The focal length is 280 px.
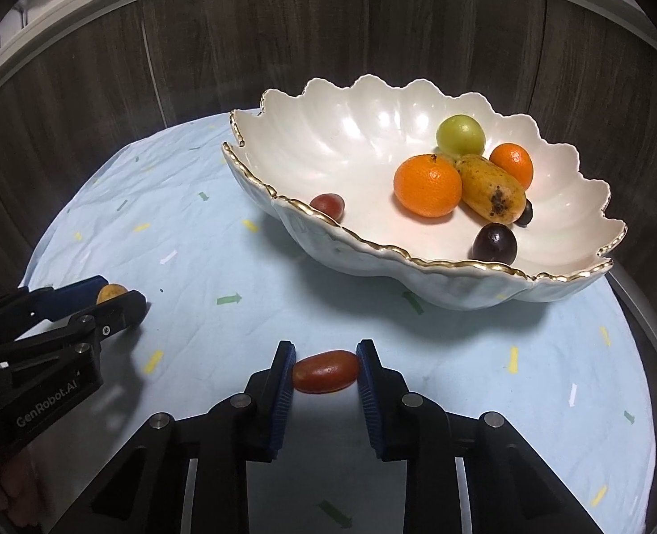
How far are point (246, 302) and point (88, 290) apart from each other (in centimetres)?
11.2

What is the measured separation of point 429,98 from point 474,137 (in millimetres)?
86

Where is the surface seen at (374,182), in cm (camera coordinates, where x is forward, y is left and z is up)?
(21.0, -3.6, 6.7)

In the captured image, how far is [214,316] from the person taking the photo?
140mm

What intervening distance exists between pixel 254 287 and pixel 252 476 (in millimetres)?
101

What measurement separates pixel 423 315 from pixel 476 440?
8.3cm

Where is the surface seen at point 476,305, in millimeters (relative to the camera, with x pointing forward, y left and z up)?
(95, -57, -14)

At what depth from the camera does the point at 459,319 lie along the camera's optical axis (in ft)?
0.443

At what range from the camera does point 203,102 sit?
1.318 feet

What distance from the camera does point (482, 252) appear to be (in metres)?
0.139

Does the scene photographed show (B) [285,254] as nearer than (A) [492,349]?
No

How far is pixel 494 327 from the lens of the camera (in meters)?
0.129

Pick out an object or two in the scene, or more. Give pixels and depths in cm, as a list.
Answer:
- green round fruit [460, 135]: 20.5 cm
- yellow-brown spotted oblong fruit [493, 189]: 15.1 cm
- dark purple round fruit [496, 243]: 13.4 cm

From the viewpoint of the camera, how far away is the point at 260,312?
14.2cm

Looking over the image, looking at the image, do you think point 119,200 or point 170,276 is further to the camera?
point 119,200

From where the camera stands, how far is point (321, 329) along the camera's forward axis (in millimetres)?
135

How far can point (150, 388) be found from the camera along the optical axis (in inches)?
4.32

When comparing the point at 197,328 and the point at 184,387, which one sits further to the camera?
the point at 197,328
